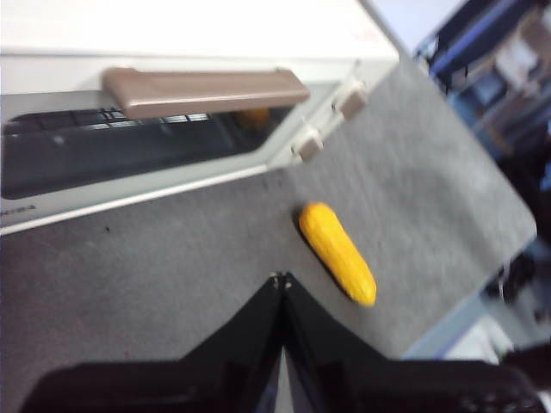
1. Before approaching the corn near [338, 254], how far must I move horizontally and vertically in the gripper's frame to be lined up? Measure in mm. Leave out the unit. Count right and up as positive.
(64, -136)
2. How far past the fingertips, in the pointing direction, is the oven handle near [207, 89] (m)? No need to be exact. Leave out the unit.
0.13
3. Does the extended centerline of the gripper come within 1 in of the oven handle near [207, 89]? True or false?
false
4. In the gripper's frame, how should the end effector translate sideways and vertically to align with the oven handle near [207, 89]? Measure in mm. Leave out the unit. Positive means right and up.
(-43, 56)
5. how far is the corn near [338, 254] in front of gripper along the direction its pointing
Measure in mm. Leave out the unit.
294
